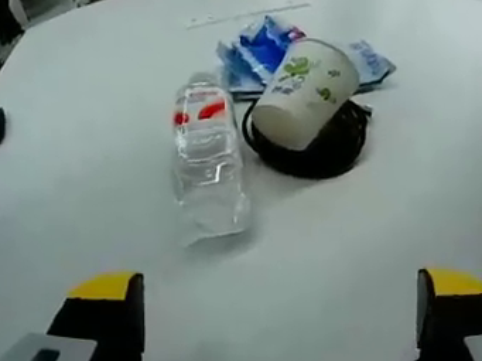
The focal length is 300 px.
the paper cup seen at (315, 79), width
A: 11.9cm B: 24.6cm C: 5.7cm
C: 5.7cm
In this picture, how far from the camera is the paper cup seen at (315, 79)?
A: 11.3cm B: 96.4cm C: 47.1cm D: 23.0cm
D: 23.0cm
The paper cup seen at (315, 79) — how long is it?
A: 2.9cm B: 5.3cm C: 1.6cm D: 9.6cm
D: 9.6cm
